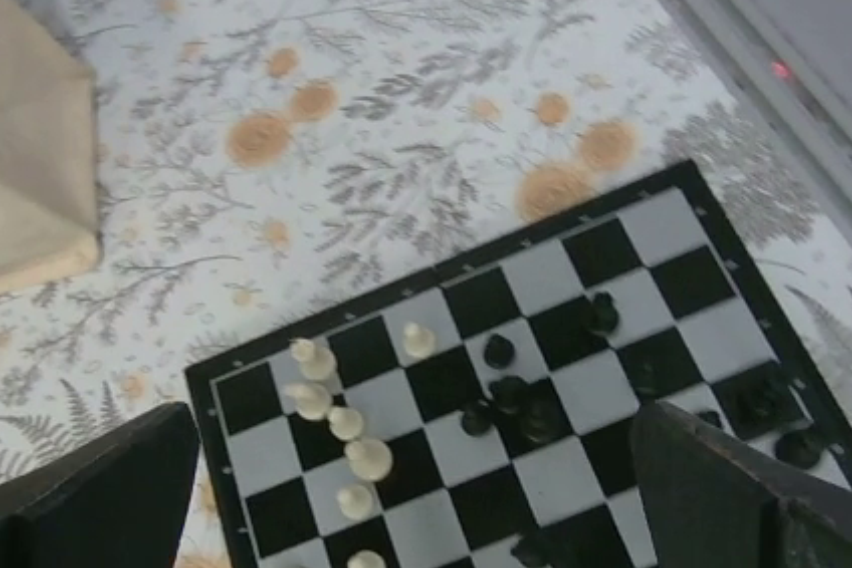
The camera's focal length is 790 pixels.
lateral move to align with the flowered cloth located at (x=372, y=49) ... 2.4 centimetres to the left.
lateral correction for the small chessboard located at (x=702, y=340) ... Right.
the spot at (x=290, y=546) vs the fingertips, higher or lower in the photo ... Lower.
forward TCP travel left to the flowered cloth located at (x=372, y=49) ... 35.7 centimetres.
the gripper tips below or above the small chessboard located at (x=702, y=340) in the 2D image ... Below.
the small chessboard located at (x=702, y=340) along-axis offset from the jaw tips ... 14.6 centimetres.
